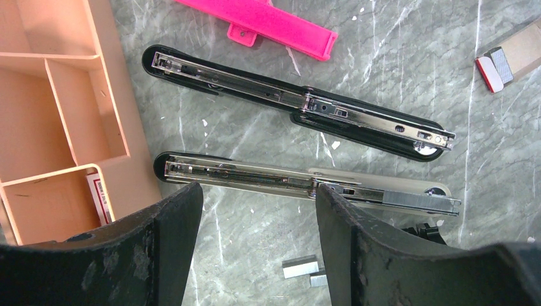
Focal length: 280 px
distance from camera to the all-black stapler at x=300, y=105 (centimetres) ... 23.9
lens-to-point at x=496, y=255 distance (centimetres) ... 3.6
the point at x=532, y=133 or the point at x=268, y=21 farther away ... point at x=532, y=133
